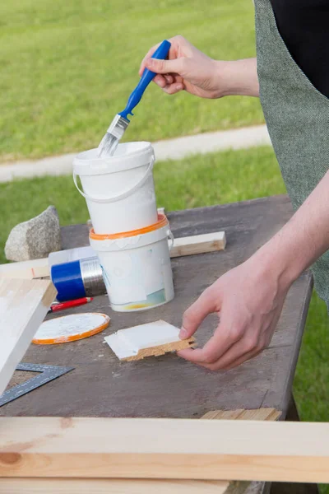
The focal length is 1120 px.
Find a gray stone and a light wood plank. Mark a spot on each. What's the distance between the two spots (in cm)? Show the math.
Gray stone: pixel (34, 237), depth ≈ 206.8 cm
Light wood plank: pixel (198, 244), depth ≈ 191.5 cm
Difference across the image ≈ 29.7 cm
Depth difference = 206.8 - 191.5 = 15.3 cm
Distance = √(difference across the image² + depth difference²) = √(29.7² + 15.3²) = 33.4 cm
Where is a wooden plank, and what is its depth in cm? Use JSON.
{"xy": [146, 341], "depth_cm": 152.3}
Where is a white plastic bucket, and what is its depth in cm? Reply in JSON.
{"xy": [136, 267], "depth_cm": 170.2}
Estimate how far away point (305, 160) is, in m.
1.572
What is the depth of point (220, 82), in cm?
192.6
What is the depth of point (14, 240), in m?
2.122
